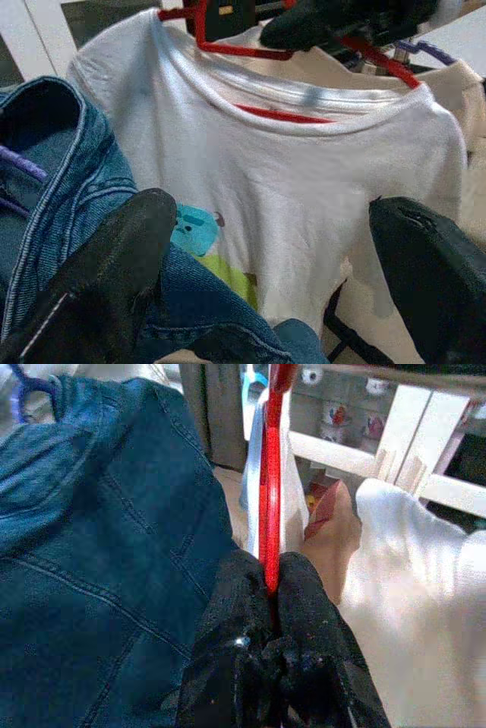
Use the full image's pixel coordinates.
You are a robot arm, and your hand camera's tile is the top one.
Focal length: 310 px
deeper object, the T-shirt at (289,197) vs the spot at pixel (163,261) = the T-shirt at (289,197)
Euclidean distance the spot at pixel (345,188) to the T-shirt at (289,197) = 2.2 in
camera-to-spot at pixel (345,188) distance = 11.5 in
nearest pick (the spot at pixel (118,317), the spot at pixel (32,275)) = the spot at pixel (118,317)
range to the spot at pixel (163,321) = 4.3 in
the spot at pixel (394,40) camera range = 8.1 in
